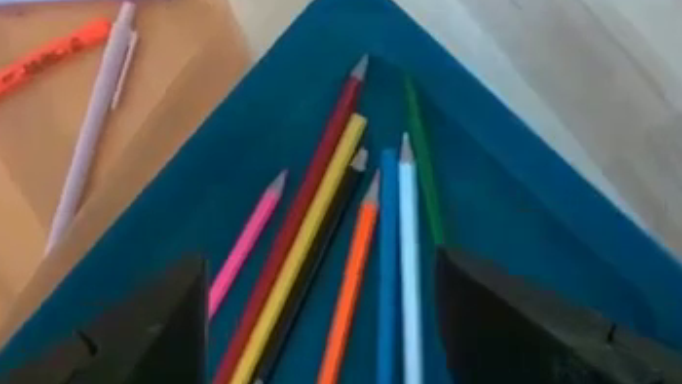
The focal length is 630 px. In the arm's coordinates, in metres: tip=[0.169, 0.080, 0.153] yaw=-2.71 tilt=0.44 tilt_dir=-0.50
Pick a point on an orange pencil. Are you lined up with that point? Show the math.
Orange pencil: at (357, 262)
Going straight down, the gripper lands at: (390, 202)
Gap right in the picture: about -0.014 m
Gap up in the picture: about -0.025 m
Picture right, in the arm's axes = (cos(yaw), sin(yaw)) = (cos(-2.71), sin(-2.71)) = (-0.908, -0.418)
Picture up, in the arm's axes = (-sin(yaw), cos(yaw)) = (0.418, -0.908)
Move = gap right * picture right + gap up * picture up = -0.014 * (-0.908, -0.418) + (-0.025) * (0.418, -0.908) = (0.002, 0.029) m
New position = tip + move = (0.169, 0.080) + (0.002, 0.029) = (0.171, 0.109) m
Length of the move = sqrt(0.002^2 + 0.029^2) = 0.029 m
Lined up (within 0.02 m)? 0.029 >= 0.02, so no
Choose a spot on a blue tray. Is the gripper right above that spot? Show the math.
Blue tray: at (529, 217)
Going straight down, the gripper lands at: (390, 202)
Gap right in the picture: about 0.055 m
Gap up in the picture: about -0.005 m
Picture right, in the arm's axes = (cos(yaw), sin(yaw)) = (cos(-2.71), sin(-2.71)) = (-0.908, -0.418)
Picture up, in the arm's axes = (-sin(yaw), cos(yaw)) = (0.418, -0.908)
Move = gap right * picture right + gap up * picture up = 0.055 * (-0.908, -0.418) + (-0.005) * (0.418, -0.908) = (-0.052, -0.018) m
New position = tip + move = (0.169, 0.080) + (-0.052, -0.018) = (0.117, 0.062) m
Length of the move = sqrt((-0.052)^2 + (-0.018)^2) = 0.055 m
Lined up (within 0.02 m)? 0.055 >= 0.02, so no
